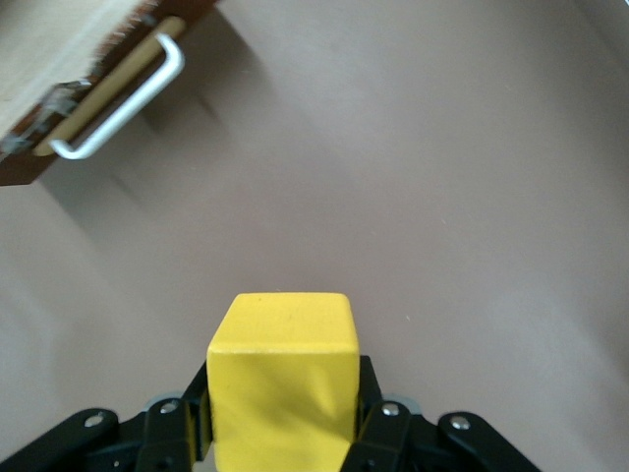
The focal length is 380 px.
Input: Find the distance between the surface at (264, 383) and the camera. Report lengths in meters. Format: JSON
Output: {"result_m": 0.122}
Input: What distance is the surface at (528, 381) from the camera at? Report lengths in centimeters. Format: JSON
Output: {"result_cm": 54.0}
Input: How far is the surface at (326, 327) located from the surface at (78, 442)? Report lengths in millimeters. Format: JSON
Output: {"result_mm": 78}
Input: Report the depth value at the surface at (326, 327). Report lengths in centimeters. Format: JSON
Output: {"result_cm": 13.4}
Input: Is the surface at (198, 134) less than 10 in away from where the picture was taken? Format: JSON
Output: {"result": false}
